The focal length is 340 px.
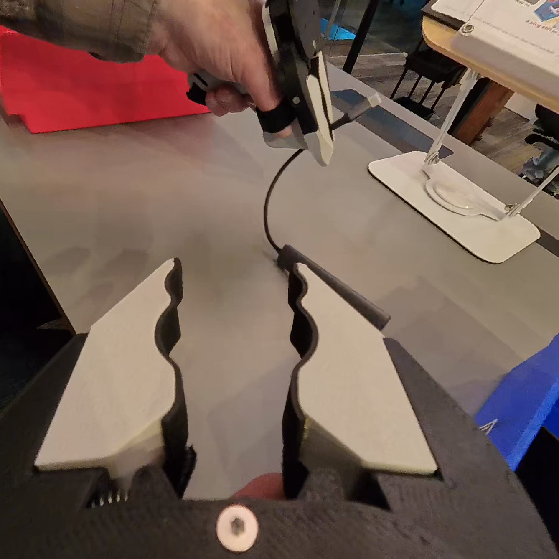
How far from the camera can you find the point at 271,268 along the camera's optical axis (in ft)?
1.12

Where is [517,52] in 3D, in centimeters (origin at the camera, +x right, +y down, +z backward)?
(23.9, -23.1, -39.9)

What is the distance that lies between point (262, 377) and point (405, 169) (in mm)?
442

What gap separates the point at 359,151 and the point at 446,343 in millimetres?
351

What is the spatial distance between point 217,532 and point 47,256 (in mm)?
300

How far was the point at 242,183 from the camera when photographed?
0.42 m

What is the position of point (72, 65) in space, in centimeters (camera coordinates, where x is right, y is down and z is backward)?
(-22.3, -22.6, -34.4)

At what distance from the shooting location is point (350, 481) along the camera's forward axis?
0.213ft

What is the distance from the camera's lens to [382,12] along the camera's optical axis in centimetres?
491.6

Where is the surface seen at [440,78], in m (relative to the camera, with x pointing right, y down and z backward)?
(0.947, -1.205, -2.282)

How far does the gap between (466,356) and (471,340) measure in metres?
0.02

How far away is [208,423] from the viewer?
223mm

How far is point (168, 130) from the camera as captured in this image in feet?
1.50

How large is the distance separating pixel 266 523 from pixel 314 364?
40mm

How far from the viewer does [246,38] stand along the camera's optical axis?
263mm

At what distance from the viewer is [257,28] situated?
0.872 feet

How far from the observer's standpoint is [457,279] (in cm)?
41.8
